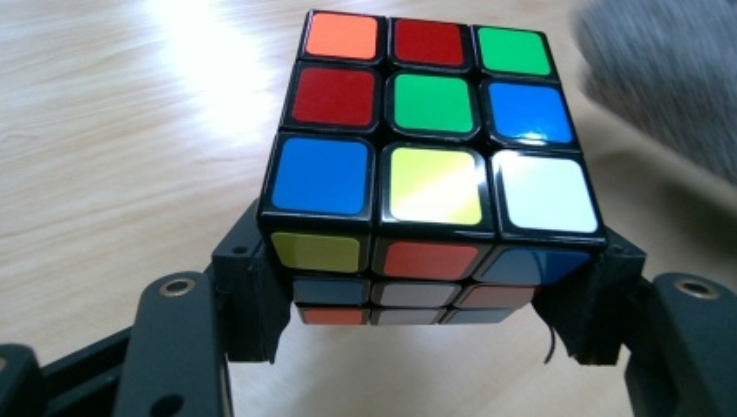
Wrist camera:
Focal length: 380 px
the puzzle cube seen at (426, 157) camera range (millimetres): 77
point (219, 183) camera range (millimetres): 195
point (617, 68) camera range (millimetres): 198
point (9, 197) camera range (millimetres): 178
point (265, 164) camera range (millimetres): 206
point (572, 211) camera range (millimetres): 73
